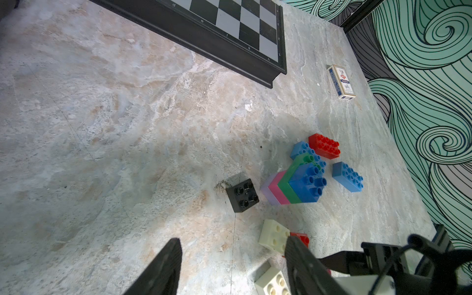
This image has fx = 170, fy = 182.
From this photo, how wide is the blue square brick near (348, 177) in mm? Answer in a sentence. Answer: I'd estimate 35 mm.
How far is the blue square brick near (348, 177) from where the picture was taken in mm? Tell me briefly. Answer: Estimated at 328 mm.
